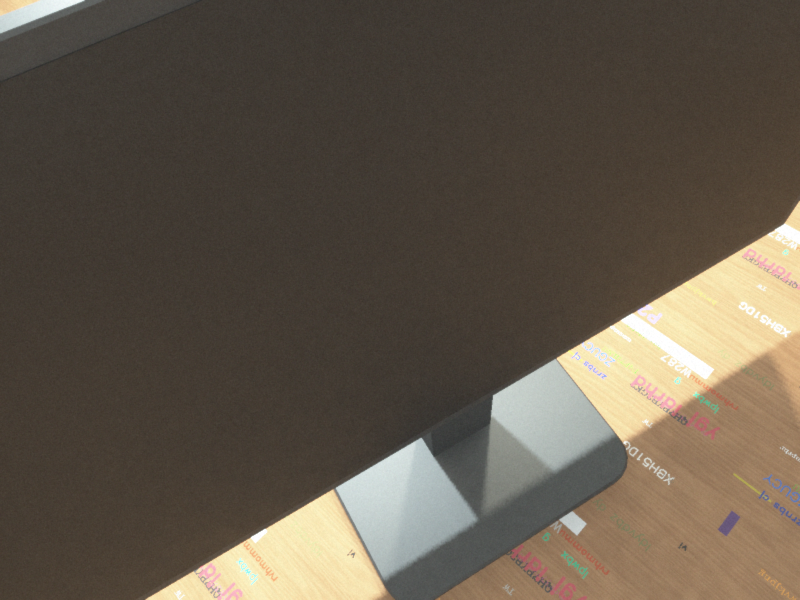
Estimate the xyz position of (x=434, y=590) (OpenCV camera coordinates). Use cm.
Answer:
(2.5, 21.4, 49.5)

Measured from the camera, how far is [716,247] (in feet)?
1.583

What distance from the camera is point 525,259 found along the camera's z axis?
1.111ft

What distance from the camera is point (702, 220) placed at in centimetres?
42.7

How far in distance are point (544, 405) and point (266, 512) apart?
25.4cm

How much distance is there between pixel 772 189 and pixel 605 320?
0.458 ft

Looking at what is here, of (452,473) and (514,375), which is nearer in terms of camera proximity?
(514,375)

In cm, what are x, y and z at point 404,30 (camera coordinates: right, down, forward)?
(0.1, -7.6, 19.0)

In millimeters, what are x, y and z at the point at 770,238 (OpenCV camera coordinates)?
(353, -59, 640)

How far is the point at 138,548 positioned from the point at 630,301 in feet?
1.148

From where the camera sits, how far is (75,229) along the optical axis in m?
0.183

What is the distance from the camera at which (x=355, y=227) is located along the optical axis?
0.810 ft

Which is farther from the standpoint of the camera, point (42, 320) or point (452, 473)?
point (452, 473)

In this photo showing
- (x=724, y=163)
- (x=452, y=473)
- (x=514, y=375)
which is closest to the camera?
(x=724, y=163)

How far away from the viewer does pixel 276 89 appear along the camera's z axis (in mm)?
183

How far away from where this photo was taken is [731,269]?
626mm

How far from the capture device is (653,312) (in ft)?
1.999

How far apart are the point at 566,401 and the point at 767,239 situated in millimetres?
266

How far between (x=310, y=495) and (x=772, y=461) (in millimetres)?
367

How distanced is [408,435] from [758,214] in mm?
292

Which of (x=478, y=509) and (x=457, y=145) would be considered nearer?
(x=457, y=145)

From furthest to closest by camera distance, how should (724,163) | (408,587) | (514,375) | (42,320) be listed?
(408,587) → (514,375) → (724,163) → (42,320)

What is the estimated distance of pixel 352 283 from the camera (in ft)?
0.898
